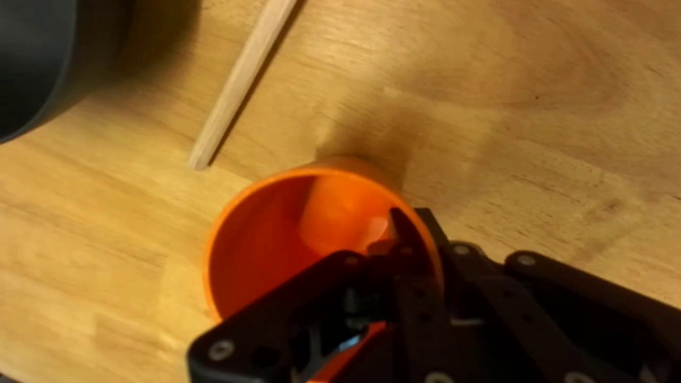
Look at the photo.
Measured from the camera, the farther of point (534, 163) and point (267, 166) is point (267, 166).
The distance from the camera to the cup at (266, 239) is 19cm.
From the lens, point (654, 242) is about 18cm away.
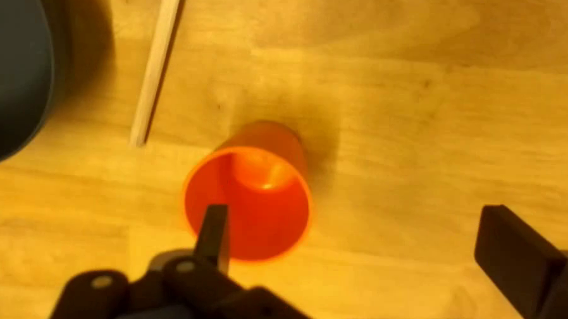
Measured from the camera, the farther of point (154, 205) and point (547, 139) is point (154, 205).
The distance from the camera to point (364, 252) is 37cm.
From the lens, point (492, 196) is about 34cm away.
